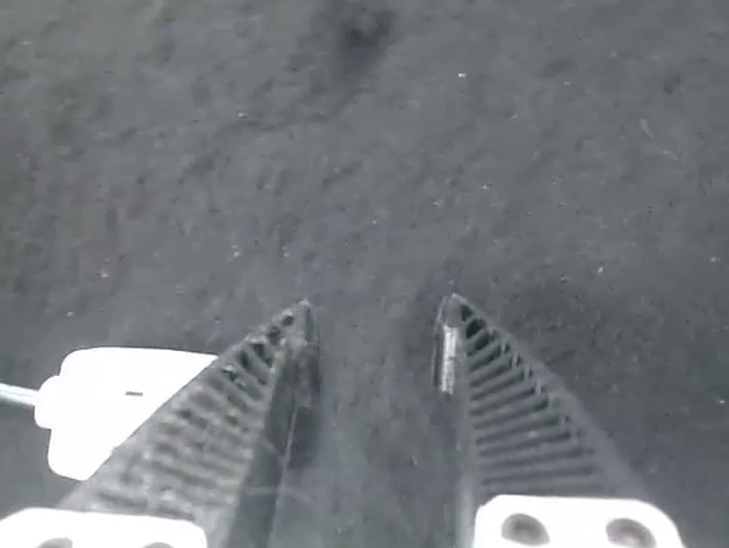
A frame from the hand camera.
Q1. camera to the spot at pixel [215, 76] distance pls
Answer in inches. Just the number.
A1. 6.6

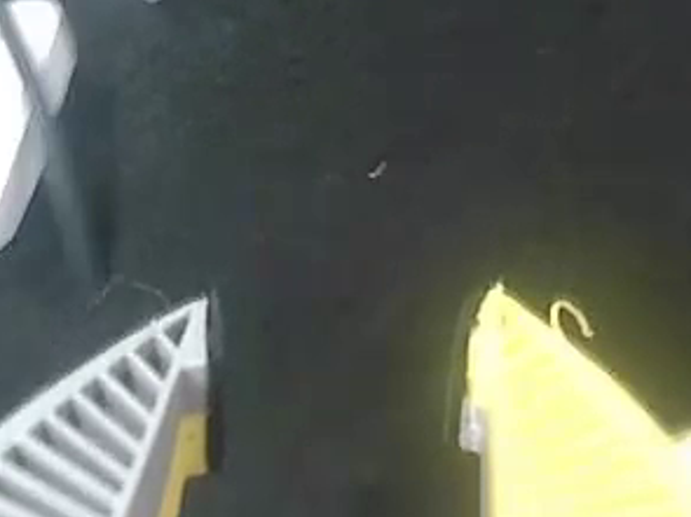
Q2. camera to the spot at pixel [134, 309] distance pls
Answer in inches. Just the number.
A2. 8.1

